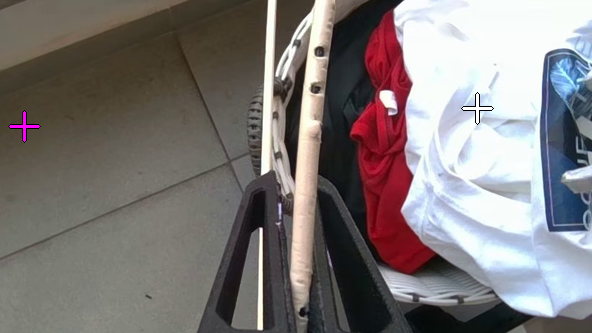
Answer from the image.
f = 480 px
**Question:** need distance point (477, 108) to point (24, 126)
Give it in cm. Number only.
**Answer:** 64.9

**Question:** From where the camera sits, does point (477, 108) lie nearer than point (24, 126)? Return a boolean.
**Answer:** true

